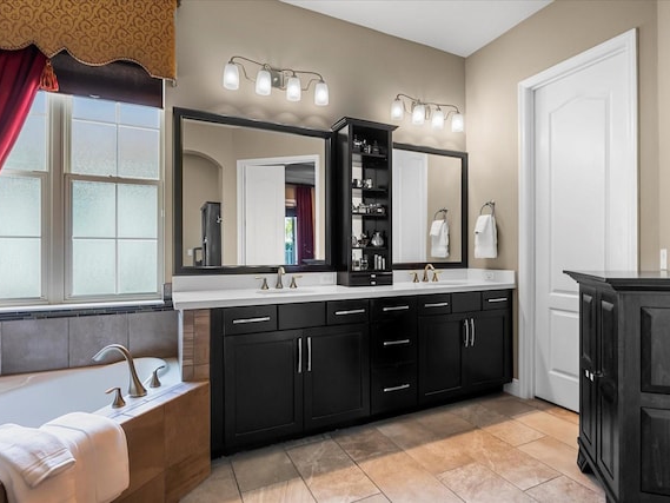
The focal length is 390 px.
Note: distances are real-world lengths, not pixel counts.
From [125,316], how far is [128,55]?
1.53 meters

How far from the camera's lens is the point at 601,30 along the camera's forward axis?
8.01 feet

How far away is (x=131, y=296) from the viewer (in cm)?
261

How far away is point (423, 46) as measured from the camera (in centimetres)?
338

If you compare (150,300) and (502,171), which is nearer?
(150,300)

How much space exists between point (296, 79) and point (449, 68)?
155 cm

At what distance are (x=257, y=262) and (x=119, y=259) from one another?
0.87 metres

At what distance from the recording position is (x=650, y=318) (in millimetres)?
1471

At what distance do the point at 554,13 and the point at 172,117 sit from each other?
2755 mm

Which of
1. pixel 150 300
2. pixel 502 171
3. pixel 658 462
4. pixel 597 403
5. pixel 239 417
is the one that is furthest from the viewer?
pixel 502 171

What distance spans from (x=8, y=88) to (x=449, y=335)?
298cm

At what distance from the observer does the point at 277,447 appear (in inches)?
89.8

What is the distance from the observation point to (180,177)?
102 inches

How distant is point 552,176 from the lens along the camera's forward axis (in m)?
2.84

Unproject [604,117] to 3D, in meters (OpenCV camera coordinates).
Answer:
(1.77, -0.88, 2.50)

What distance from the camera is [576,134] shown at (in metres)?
2.68

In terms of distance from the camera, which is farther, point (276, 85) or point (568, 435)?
point (276, 85)

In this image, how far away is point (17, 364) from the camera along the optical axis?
2.22 m

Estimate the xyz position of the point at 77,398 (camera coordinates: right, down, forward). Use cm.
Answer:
(-138, 79, 215)

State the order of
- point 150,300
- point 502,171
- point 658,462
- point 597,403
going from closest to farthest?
point 658,462, point 597,403, point 150,300, point 502,171

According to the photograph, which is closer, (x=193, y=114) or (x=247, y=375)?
(x=247, y=375)

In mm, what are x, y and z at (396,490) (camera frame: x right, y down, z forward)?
(293, 1135, 1848)

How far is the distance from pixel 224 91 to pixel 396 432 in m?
2.53
